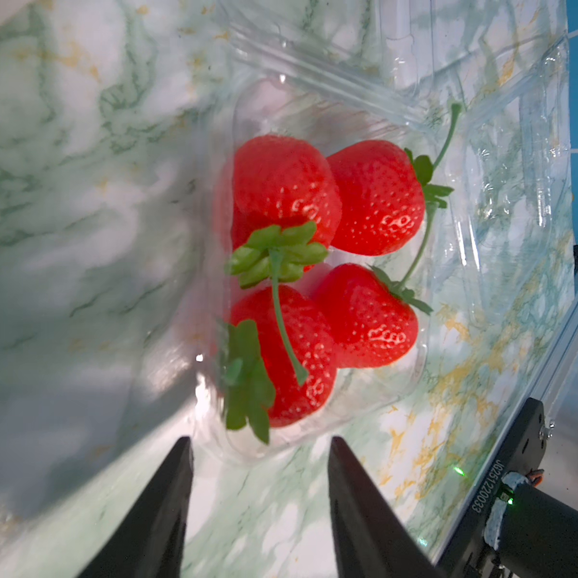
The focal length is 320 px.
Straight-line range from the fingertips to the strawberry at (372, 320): 0.059 meters.
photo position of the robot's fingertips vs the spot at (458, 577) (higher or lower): Higher.
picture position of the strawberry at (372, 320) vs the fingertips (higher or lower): Higher.
